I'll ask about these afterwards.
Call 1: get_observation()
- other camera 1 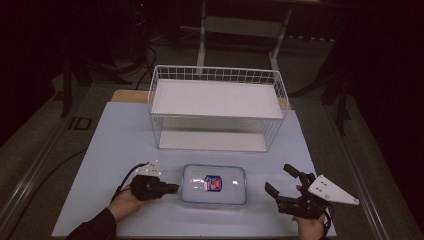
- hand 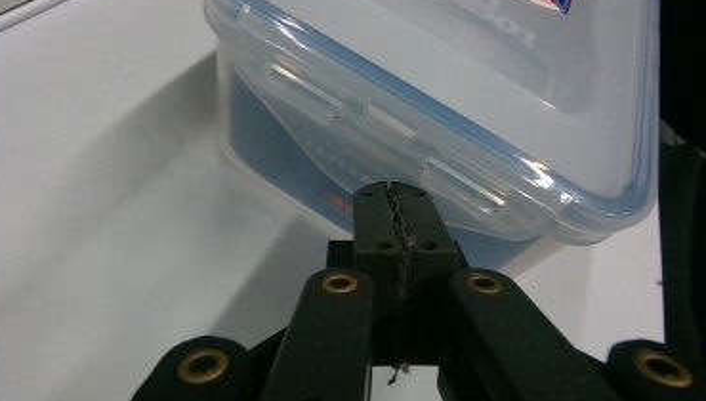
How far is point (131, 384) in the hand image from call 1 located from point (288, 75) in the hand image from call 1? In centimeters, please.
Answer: Around 8.8 centimeters.
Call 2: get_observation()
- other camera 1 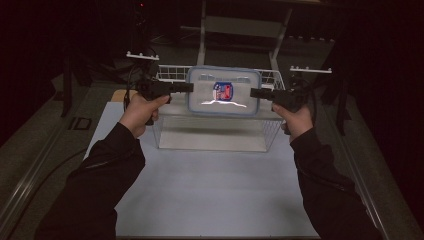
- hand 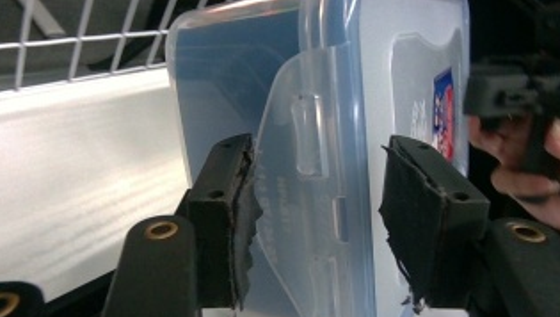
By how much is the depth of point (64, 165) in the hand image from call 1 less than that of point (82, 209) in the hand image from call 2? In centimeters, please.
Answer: 22.5 centimeters.
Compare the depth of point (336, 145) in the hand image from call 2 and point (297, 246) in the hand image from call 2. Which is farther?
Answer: Point (297, 246) in the hand image from call 2.
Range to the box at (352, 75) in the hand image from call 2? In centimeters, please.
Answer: Around 10.8 centimeters.
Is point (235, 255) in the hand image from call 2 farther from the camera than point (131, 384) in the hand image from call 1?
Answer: No.
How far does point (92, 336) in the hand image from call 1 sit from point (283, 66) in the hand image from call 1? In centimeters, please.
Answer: Around 8.6 centimeters.
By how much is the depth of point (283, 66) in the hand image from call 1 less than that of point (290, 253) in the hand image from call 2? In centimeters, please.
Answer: 5.5 centimeters.
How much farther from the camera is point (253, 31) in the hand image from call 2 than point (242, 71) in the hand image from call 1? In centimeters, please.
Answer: 3.5 centimeters.
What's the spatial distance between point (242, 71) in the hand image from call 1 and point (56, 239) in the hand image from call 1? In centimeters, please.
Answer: Around 7.4 centimeters.
